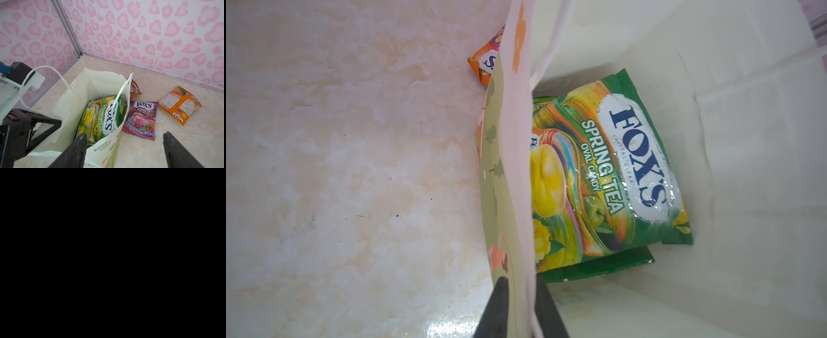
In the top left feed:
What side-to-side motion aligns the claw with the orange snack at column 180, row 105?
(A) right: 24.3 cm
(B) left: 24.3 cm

A

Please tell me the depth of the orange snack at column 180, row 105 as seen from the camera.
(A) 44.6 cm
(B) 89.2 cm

A

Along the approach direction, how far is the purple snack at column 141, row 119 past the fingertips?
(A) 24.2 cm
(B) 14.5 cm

A

